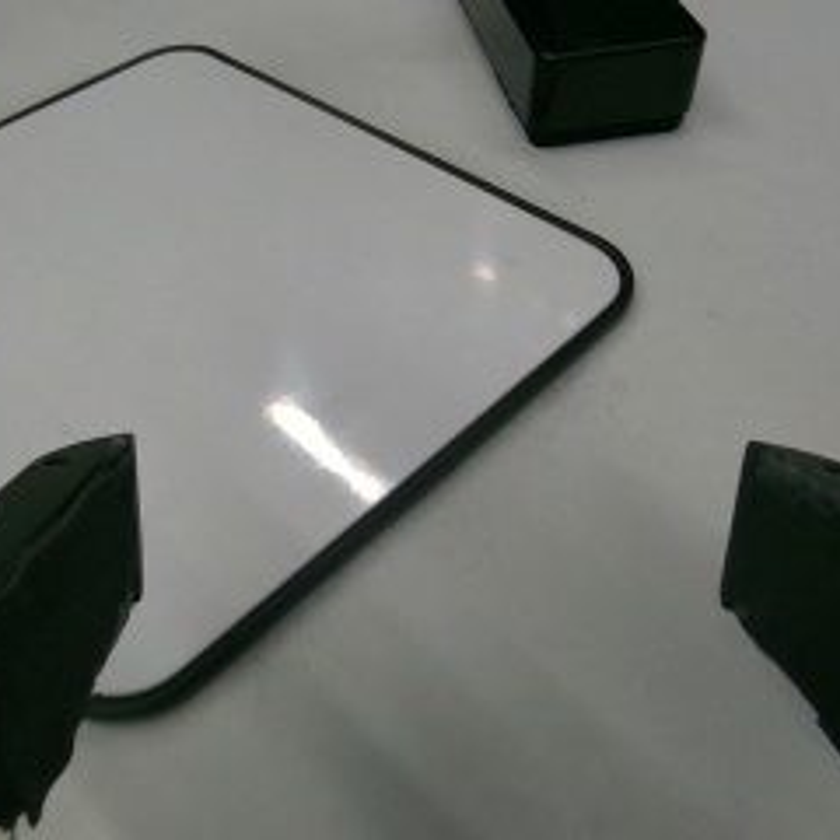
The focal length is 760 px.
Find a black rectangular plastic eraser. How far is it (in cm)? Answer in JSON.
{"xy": [596, 61], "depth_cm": 21.2}
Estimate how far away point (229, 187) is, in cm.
22.4
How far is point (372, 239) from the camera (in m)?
0.202
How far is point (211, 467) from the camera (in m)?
0.160
